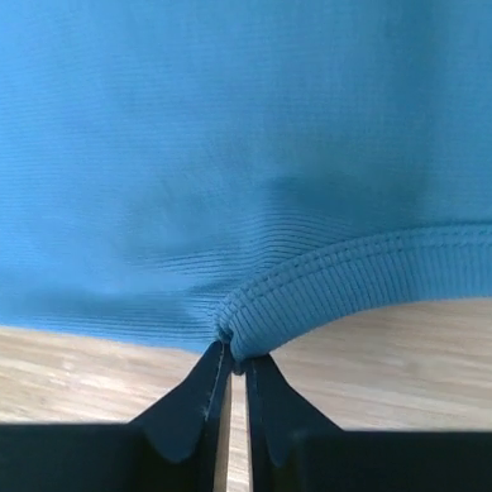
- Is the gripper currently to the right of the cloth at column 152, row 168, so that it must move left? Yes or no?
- yes
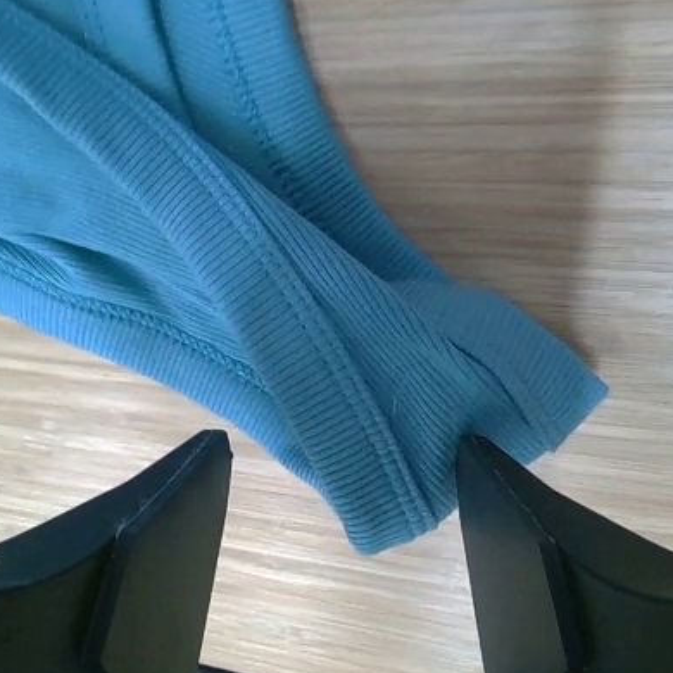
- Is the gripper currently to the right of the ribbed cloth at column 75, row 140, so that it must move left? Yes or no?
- yes
